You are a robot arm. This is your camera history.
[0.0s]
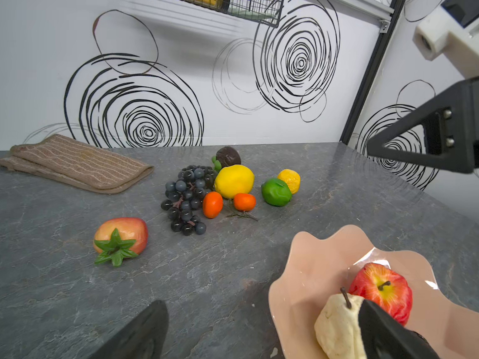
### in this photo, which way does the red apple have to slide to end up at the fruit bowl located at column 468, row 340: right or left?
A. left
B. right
B

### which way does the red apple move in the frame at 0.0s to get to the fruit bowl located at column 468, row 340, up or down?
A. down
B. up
A

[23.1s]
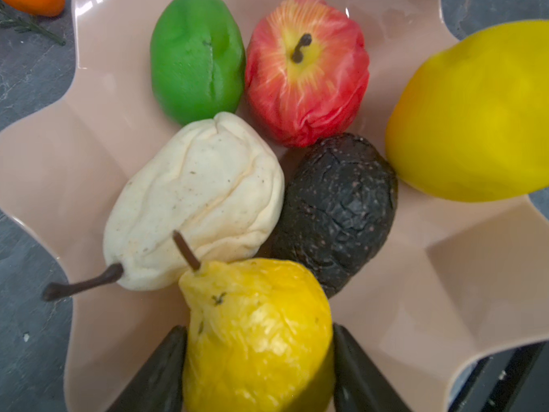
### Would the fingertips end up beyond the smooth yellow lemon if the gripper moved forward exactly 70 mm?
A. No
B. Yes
B

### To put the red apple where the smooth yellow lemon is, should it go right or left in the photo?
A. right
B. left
A

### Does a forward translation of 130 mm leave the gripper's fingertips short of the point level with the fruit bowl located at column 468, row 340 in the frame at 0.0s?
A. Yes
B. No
B

